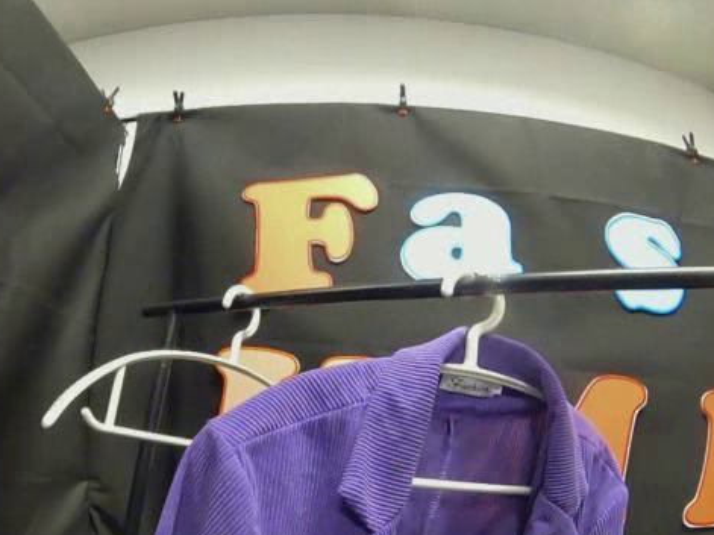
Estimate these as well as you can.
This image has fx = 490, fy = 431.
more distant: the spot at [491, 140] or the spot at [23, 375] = spot at [491, 140]
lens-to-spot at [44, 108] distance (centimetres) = 76.9
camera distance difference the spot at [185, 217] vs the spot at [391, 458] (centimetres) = 68.9
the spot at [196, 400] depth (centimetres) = 78.8
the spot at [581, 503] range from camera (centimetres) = 31.7
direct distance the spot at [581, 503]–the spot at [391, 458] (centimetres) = 17.7
